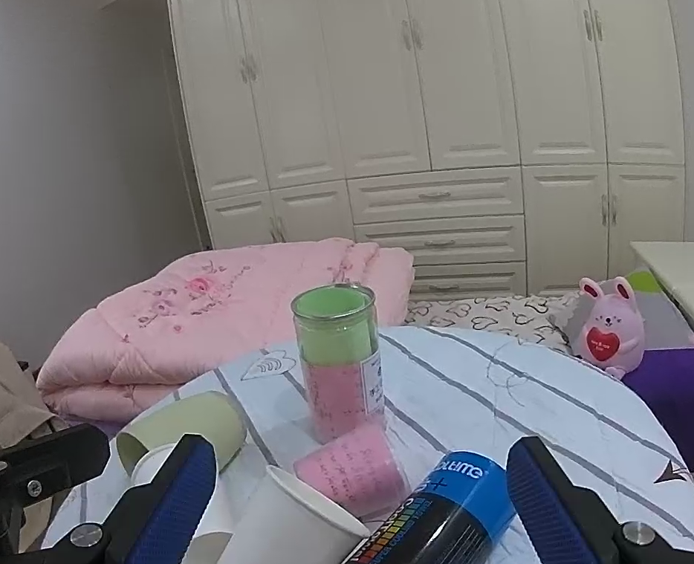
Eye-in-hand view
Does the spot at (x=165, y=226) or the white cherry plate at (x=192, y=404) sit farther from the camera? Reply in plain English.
There isn't a white cherry plate in this view.
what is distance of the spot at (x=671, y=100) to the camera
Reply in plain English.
The spot at (x=671, y=100) lies at roughly 5.1 ft from the camera.
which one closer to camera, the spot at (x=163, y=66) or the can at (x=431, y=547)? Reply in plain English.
Of the can at (x=431, y=547) and the spot at (x=163, y=66), the one nearer the lens is the can at (x=431, y=547).
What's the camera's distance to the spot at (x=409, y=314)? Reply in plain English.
The image puts the spot at (x=409, y=314) at a depth of 5.5 ft.
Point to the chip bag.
I don't see a chip bag.
